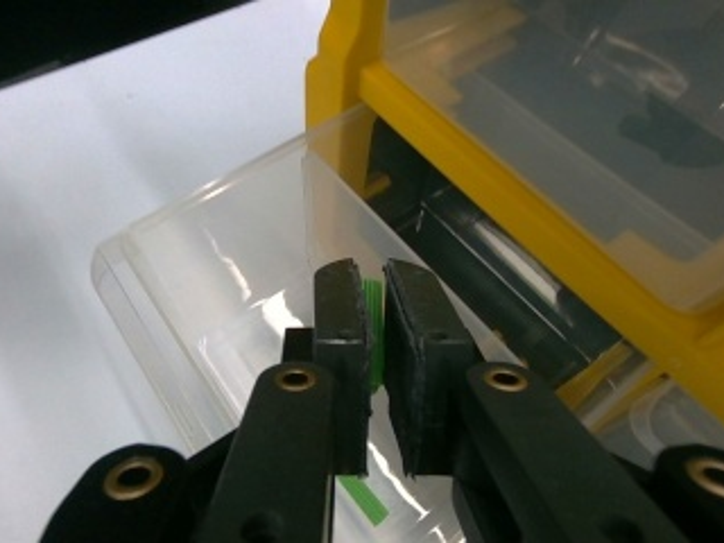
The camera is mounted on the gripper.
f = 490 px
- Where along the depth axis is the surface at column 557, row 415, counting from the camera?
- 6.5 centimeters
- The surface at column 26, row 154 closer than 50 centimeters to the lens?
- yes
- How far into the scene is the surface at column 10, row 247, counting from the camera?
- 24.9 centimeters
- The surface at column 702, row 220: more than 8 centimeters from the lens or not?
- yes
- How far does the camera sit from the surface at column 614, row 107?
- 11.2 centimeters
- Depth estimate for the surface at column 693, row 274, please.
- 11.1 centimeters
